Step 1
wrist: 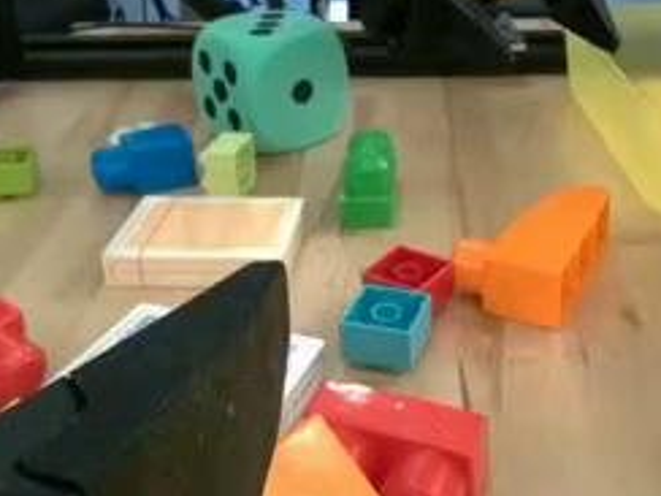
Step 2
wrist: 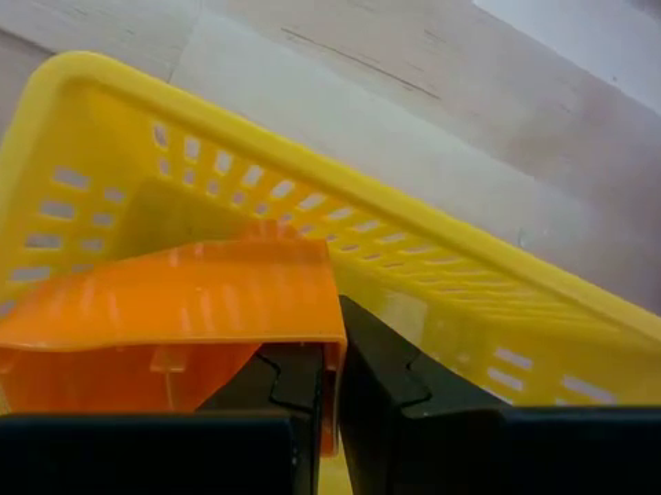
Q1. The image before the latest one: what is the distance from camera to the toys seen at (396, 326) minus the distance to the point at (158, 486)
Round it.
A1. Approx. 0.31 m

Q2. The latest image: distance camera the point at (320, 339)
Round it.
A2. Approx. 0.08 m

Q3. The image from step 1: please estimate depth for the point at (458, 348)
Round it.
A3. Approx. 0.40 m

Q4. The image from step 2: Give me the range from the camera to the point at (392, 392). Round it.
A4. Approx. 0.06 m

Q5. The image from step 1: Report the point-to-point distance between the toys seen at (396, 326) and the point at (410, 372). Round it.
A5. Approx. 0.02 m

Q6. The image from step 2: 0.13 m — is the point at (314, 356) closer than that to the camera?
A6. Yes

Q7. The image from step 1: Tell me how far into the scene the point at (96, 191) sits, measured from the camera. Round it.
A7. Approx. 0.57 m

